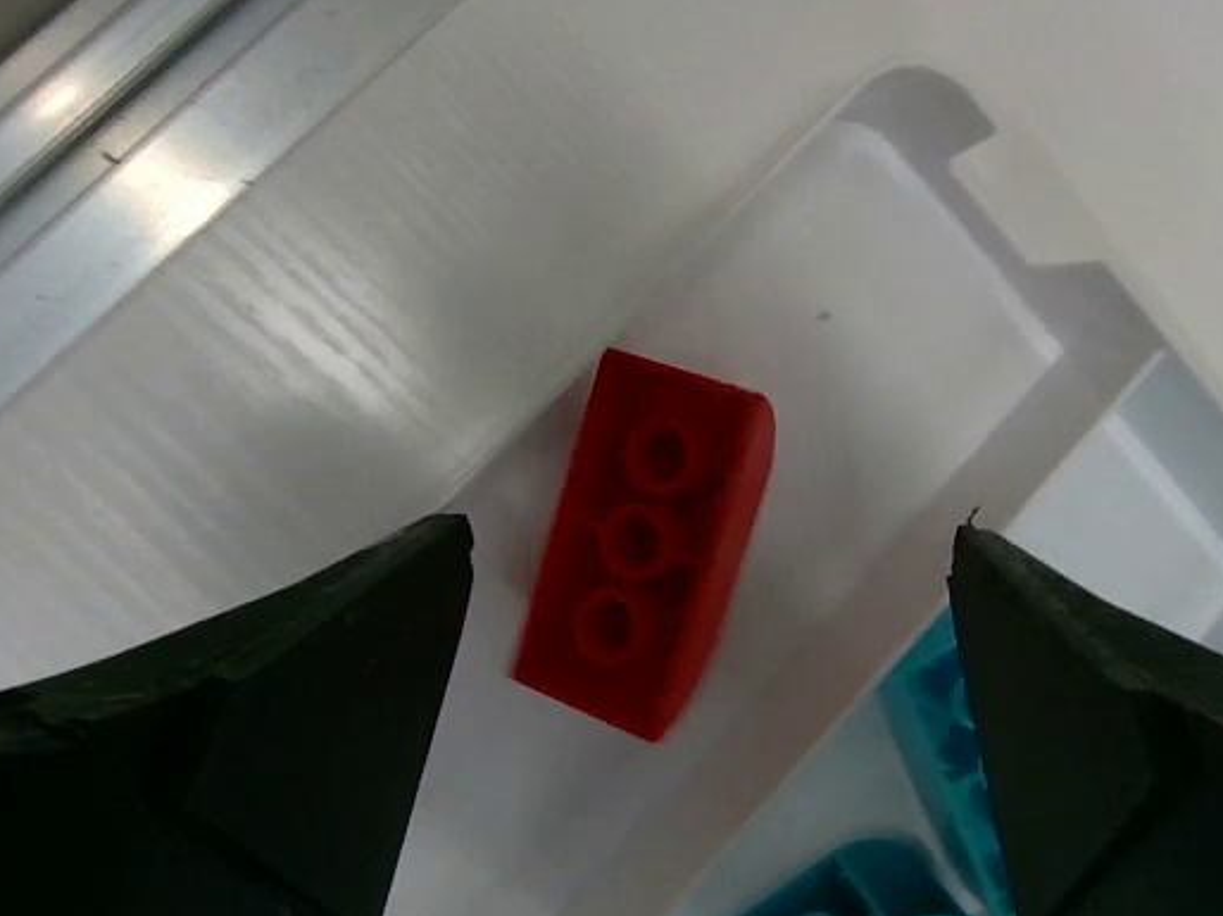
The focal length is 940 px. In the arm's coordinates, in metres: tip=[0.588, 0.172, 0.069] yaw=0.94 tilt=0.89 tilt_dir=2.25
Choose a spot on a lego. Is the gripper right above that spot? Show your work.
Lego: at (669, 472)
Going straight down, the gripper lands at: (678, 530)
Error right in the image: about -0.001 m
Error up in the image: about 0.009 m
Image right, in the arm's axes = (cos(yaw), sin(yaw)) = (cos(0.94), sin(0.94)) = (0.590, 0.808)
Image up, in the arm's axes = (-sin(yaw), cos(yaw)) = (-0.808, 0.590)
Move = error right * image right + error up * image up = -0.001 * (0.590, 0.808) + 0.009 * (-0.808, 0.590) = (-0.008, 0.005) m
New position = tip + move = (0.588, 0.172) + (-0.008, 0.005) = (0.580, 0.177) m
Length of the move = sqrt((-0.008)^2 + 0.005^2) = 0.009 m
Lined up (within 0.02 m)? 0.009 < 0.02, so yes
